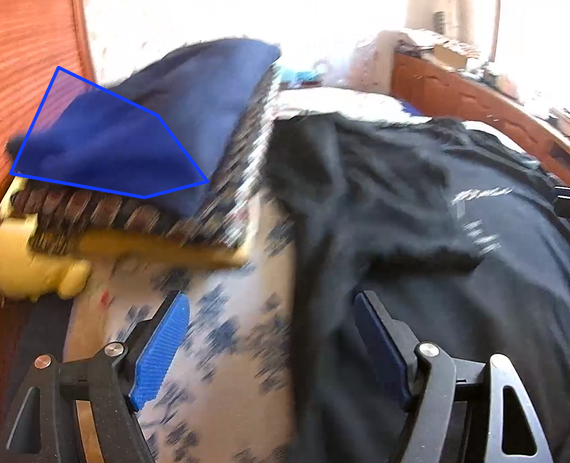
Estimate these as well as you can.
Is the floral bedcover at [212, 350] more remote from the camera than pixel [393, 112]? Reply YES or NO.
NO
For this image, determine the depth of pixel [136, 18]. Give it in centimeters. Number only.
124.1
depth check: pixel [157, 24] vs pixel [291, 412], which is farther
pixel [157, 24]
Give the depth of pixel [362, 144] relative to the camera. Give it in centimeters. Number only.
29.9
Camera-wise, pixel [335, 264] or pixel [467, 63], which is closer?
pixel [335, 264]
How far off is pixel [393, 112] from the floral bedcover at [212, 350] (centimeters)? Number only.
138.1
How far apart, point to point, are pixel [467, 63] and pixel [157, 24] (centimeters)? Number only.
214.5
